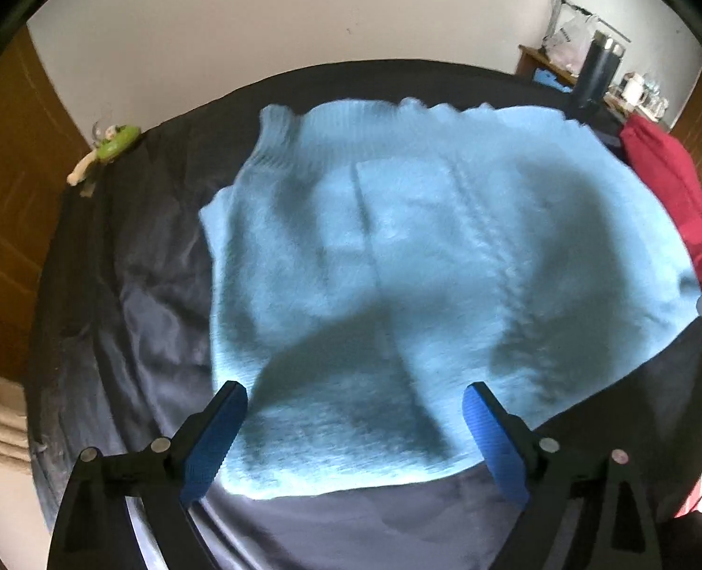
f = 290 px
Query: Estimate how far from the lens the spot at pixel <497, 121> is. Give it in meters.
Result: 0.240
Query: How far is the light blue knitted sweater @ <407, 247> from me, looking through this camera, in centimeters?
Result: 17.8
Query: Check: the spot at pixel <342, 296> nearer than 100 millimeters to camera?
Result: No.
